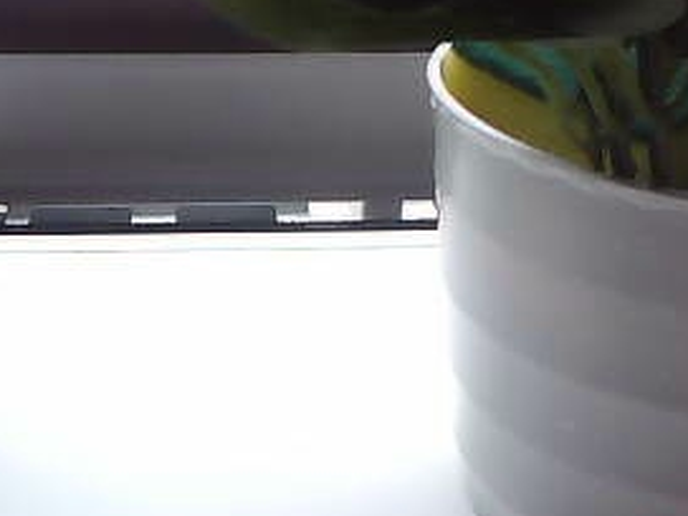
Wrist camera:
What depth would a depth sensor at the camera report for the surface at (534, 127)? 28.6 cm
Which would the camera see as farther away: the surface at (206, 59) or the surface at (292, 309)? the surface at (206, 59)
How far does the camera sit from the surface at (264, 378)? 42.5 cm
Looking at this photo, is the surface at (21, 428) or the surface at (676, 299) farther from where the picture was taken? the surface at (21, 428)
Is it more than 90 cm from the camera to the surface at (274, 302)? no
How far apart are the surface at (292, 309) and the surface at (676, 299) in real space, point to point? 23.3 cm
